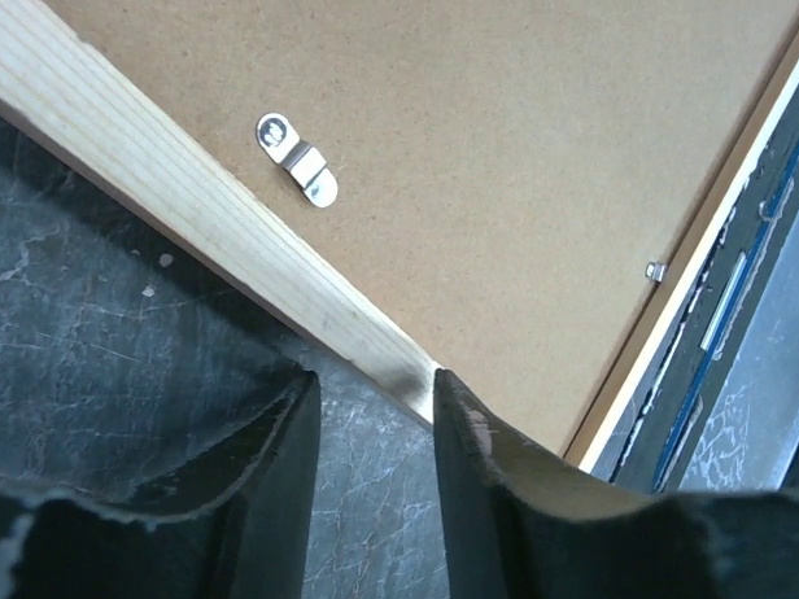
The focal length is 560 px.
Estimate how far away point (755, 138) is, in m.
0.27
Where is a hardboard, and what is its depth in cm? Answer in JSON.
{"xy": [523, 123], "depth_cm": 16.6}
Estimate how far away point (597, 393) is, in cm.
25.0
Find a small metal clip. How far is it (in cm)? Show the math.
Pixel: (293, 154)
Edge pixels: (261, 118), (334, 198)
Span in pixels = sqrt((334 - 261)^2 + (198 - 118)^2) = 108 px
Actual span ≈ 2.4 cm
Depth = focal length * actual span / span in pixels = 560 * 2.4 / 108 = 12.4 cm
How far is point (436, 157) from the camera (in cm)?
14.6
